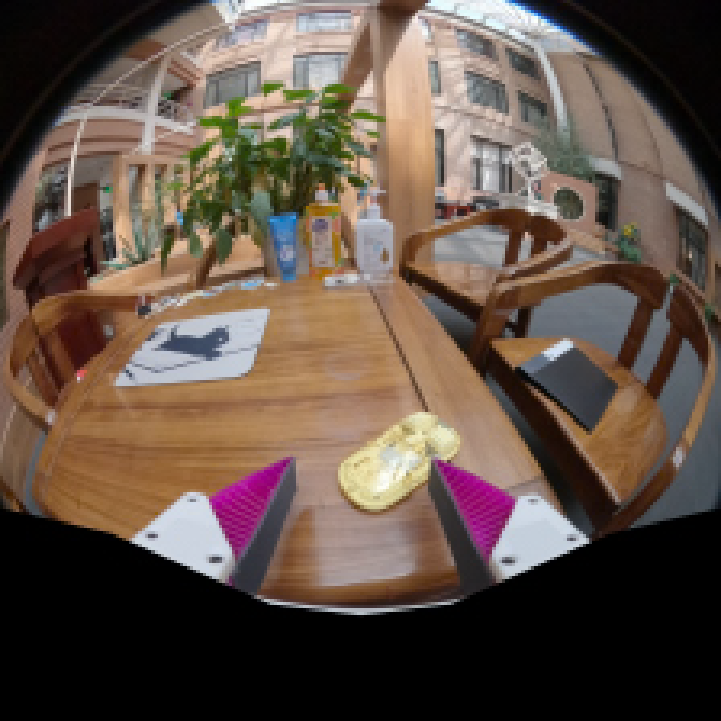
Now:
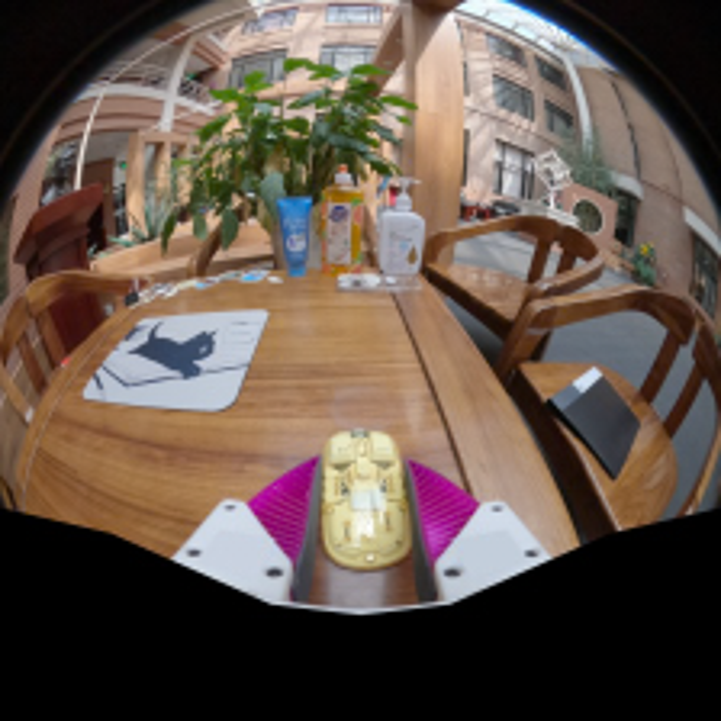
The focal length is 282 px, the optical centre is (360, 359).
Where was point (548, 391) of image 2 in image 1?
[518, 360]
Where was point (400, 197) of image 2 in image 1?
[371, 206]
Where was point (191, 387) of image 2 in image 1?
[215, 365]
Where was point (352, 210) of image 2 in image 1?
[331, 222]
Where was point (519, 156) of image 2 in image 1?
[496, 150]
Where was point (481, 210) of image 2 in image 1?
[461, 208]
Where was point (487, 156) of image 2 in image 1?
[464, 153]
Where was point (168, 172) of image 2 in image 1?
[153, 194]
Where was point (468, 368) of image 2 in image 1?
[428, 335]
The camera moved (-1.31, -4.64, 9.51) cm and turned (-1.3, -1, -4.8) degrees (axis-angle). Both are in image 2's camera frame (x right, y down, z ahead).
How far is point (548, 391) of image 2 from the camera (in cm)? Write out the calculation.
Same point in image 1: (518, 360)
Lens distortion: too large to triangulate
Depth ≈ 51.3 cm
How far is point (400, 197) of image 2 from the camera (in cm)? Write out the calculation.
Same point in image 1: (371, 206)
Lens distortion: too large to triangulate
Depth ≈ 47.2 cm
